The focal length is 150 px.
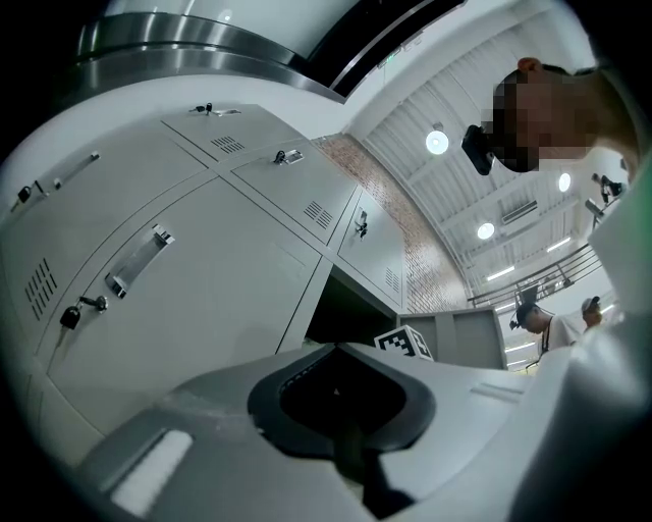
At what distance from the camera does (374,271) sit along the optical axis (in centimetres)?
39.8

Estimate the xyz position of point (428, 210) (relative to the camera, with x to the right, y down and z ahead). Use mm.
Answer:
(2511, -1298, 3326)

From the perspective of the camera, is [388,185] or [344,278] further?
[388,185]

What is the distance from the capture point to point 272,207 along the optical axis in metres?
0.283

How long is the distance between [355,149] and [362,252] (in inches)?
109.66

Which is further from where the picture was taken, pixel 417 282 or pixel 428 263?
pixel 428 263

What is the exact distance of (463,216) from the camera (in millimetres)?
3212

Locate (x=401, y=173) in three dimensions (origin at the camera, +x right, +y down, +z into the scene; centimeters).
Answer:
(183.2, -218.9, 326.8)

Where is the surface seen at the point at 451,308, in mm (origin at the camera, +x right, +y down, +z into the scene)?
(1960, 724, 1988)

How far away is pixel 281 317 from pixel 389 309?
0.288 meters

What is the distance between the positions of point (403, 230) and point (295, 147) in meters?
1.796

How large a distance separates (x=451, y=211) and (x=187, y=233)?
4.924 m

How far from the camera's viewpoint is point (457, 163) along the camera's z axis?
255.9 cm

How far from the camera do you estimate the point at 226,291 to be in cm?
18.0

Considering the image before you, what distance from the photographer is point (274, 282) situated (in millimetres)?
227

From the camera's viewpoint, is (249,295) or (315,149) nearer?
(249,295)

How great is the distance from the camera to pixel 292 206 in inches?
12.54

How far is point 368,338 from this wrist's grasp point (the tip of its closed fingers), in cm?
36.6

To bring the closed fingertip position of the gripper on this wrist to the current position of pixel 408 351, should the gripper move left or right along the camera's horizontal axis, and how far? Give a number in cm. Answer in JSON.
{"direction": "right", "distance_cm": 11.9}

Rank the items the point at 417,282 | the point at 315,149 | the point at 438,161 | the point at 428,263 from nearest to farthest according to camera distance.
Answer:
the point at 315,149 < the point at 417,282 < the point at 428,263 < the point at 438,161

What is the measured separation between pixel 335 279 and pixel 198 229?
273 millimetres

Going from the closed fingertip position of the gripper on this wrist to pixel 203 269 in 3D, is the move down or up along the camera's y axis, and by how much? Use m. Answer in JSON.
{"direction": "up", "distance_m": 0.044}

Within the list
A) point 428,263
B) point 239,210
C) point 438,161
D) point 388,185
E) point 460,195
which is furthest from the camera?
point 460,195

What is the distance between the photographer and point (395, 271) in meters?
0.474

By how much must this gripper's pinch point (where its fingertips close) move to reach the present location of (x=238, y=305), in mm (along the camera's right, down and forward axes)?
(-125, 3, 73)

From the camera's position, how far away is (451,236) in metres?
3.659

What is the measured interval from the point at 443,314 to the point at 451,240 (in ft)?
15.807
